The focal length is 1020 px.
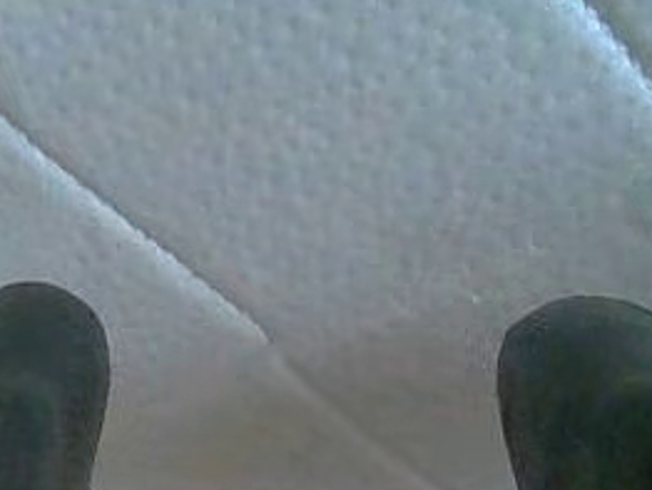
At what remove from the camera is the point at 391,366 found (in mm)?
233

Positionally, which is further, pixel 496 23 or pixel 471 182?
pixel 471 182

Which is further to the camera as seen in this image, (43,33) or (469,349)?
(469,349)

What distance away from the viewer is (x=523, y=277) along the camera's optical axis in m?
0.208

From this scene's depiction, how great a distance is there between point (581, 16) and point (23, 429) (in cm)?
12.3

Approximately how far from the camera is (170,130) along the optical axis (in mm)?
189

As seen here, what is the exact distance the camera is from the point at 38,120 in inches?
7.49

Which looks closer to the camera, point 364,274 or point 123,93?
point 123,93

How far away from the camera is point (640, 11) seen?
0.538 ft

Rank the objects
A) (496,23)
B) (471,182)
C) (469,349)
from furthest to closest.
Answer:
(469,349), (471,182), (496,23)

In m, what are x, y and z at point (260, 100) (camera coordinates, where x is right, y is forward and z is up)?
(-0.012, 0.183, 0.026)

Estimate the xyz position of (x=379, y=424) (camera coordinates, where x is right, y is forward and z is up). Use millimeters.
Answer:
(13, 250, -45)

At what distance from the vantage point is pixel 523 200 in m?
0.194

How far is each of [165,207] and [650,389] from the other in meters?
0.137

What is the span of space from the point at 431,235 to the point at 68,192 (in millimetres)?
74

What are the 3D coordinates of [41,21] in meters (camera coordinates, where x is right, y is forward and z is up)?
(-0.050, 0.174, 0.039)

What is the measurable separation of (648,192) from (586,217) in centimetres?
1.2

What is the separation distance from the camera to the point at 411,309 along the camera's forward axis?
0.219m

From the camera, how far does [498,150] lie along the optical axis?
0.186 meters

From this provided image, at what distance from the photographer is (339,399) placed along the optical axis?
0.799 feet

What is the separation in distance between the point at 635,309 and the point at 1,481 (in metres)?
0.063

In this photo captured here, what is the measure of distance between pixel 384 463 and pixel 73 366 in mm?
183

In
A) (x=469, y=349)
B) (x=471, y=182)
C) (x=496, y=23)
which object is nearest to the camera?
(x=496, y=23)
